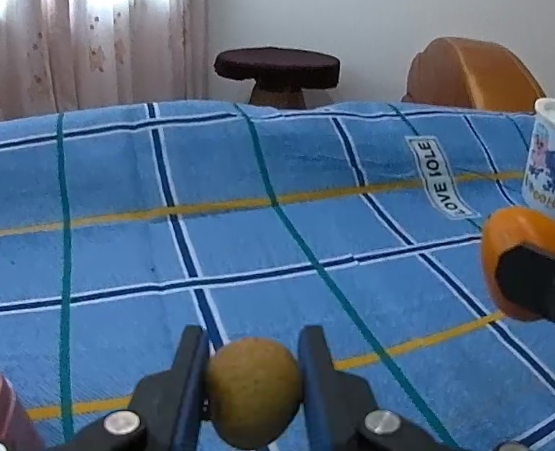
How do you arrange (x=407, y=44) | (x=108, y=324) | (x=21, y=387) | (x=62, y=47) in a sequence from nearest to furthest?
(x=21, y=387), (x=108, y=324), (x=62, y=47), (x=407, y=44)

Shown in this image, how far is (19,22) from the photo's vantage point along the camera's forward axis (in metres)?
1.034

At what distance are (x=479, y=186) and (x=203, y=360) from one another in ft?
1.182

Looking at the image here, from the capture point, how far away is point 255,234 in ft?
0.989

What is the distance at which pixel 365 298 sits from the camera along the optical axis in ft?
0.827

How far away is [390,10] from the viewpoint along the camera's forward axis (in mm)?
2149

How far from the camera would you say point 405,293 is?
0.844 feet

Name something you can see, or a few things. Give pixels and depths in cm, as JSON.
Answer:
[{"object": "small yellow-brown fruit", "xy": [253, 403], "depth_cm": 9.7}]

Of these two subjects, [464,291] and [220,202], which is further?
[220,202]

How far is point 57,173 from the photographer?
0.304 metres

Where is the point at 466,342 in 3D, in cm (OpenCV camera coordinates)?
(10.5, 6.4, 22.1)

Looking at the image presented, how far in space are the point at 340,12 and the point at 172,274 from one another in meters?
2.329

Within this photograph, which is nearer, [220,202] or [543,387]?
[543,387]

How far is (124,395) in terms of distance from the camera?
18.0cm

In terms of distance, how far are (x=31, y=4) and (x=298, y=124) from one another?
113.2 cm

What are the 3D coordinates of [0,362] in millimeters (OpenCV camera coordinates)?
(-140, 70, 183)

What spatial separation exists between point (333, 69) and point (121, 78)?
0.959 meters

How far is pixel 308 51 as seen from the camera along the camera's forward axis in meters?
2.180
